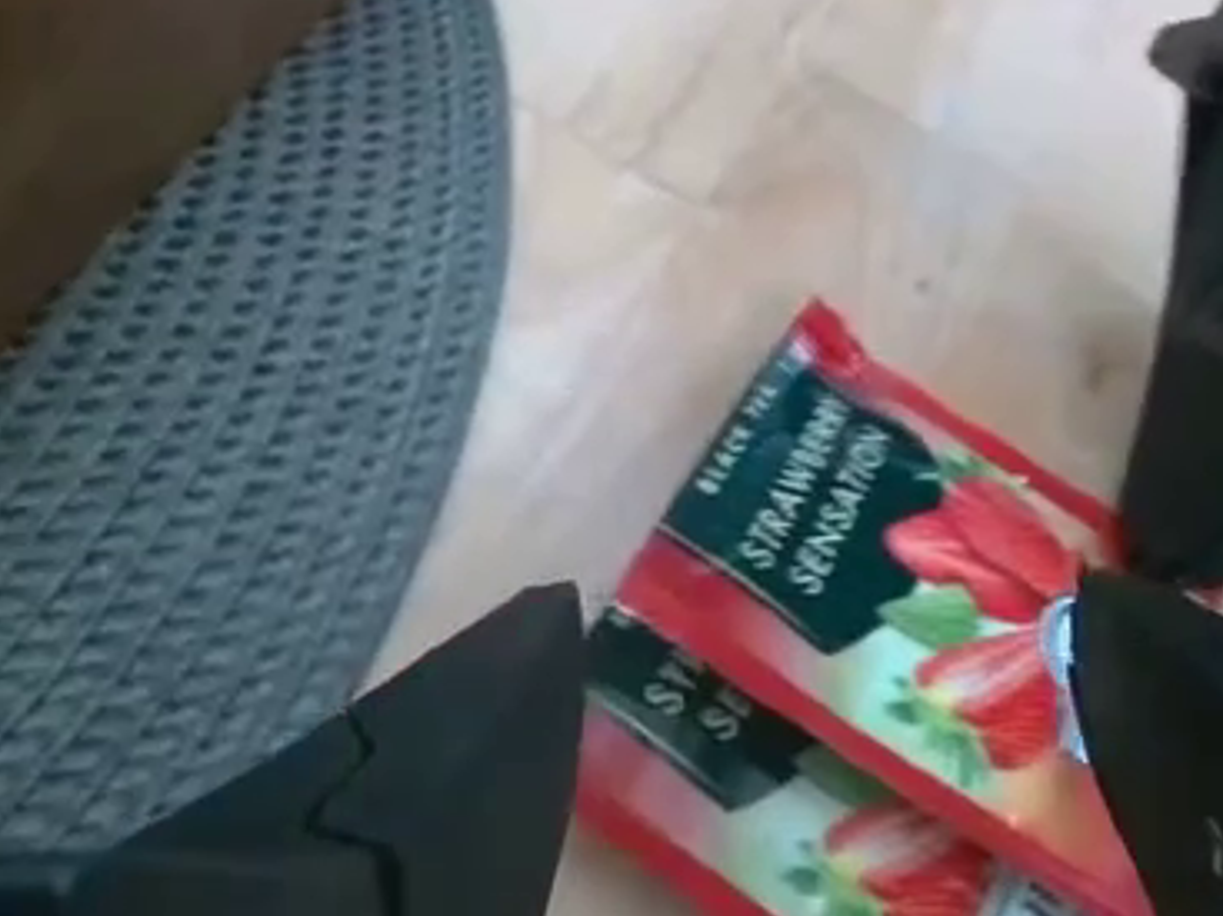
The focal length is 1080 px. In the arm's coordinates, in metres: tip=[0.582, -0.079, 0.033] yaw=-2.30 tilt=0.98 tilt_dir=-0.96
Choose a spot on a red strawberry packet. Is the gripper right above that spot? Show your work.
Red strawberry packet: pixel (884, 587)
Spot straight below the gripper: (743, 675)
Error right in the image ≈ 0.018 m
Error up in the image ≈ 0.014 m
Image right, in the arm's axes = (cos(yaw), sin(yaw)) = (cos(-2.30), sin(-2.30)) = (-0.666, -0.746)
Image up, in the arm's axes = (-sin(yaw), cos(yaw)) = (0.746, -0.666)
Move = error right × image right + error up × image up = 0.018 × (-0.666, -0.746) + 0.014 × (0.746, -0.666) = (-0.002, -0.023) m
New position = tip + move = (0.582, -0.079) + (-0.002, -0.023) = (0.580, -0.102) m
Distance to move = √((-0.002)² + (-0.023)²) = 0.023 m
Lined up (within 0.02 m)? 0.023 ≥ 0.02, so no
